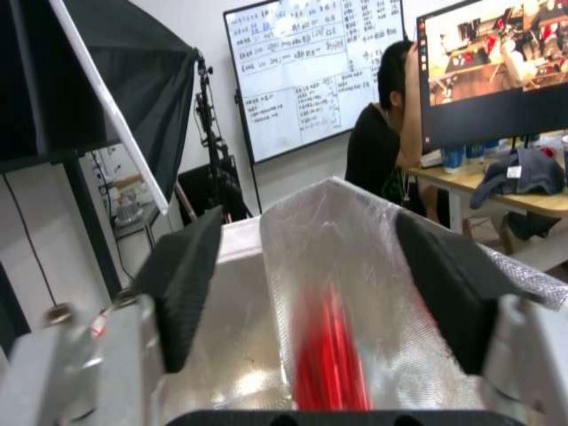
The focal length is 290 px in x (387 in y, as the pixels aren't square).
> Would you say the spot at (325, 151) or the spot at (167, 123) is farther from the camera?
the spot at (325, 151)
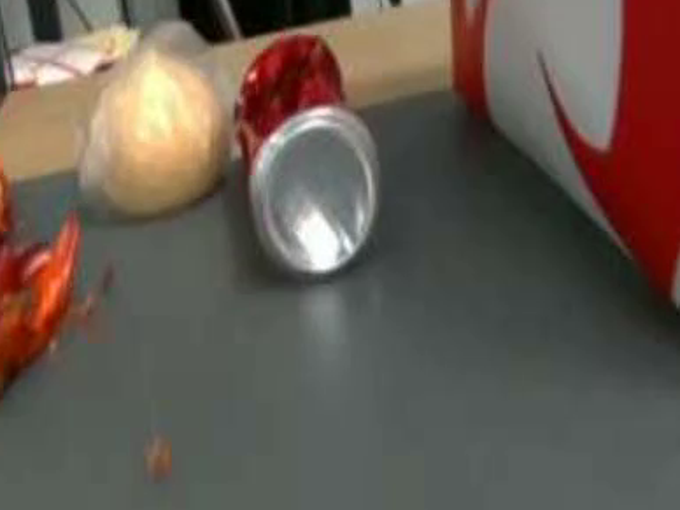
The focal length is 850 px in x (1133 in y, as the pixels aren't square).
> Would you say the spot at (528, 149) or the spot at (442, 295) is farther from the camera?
the spot at (528, 149)
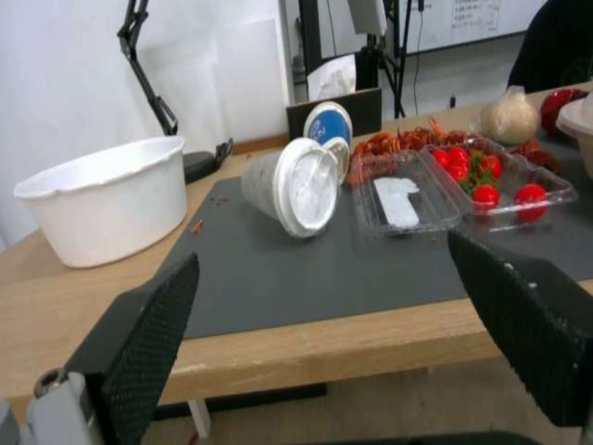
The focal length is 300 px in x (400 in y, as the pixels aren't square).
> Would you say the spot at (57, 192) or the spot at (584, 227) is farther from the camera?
the spot at (57, 192)
